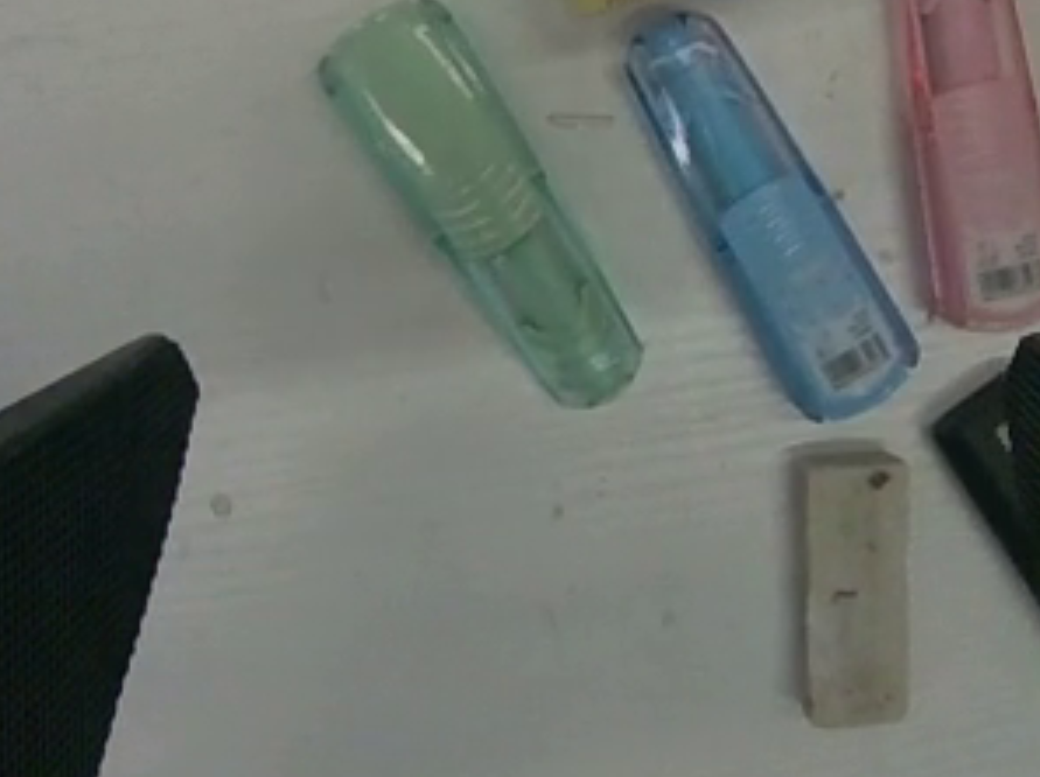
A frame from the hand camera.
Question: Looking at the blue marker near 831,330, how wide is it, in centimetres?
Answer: 2.3 centimetres

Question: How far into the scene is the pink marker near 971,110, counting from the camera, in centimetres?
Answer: About 26.3 centimetres from the camera.

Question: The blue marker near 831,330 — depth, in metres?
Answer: Close to 0.263 metres.

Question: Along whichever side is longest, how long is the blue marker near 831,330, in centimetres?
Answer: Looks like 8.6 centimetres.

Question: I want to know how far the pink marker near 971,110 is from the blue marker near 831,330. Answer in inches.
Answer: About 2.0 inches, straight-line.

